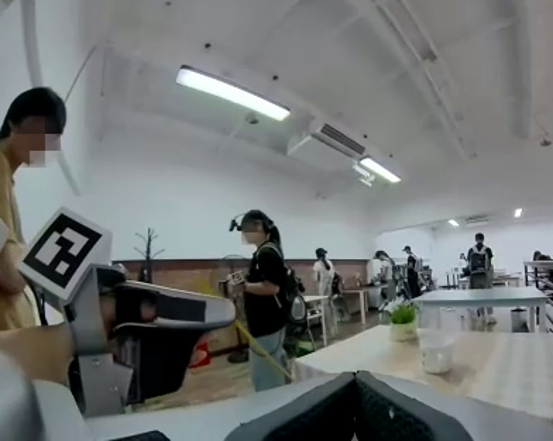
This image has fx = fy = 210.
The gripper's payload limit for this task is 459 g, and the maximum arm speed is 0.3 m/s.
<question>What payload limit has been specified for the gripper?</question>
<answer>459 g</answer>
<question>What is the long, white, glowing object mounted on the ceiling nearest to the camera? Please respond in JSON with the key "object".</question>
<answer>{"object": "ceiling light"}</answer>
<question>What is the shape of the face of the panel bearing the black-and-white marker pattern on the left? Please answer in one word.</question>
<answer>Square</answer>
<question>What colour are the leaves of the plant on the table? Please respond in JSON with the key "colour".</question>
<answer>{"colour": "green"}</answer>
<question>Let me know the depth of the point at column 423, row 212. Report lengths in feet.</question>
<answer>Approx. 11.9 feet</answer>
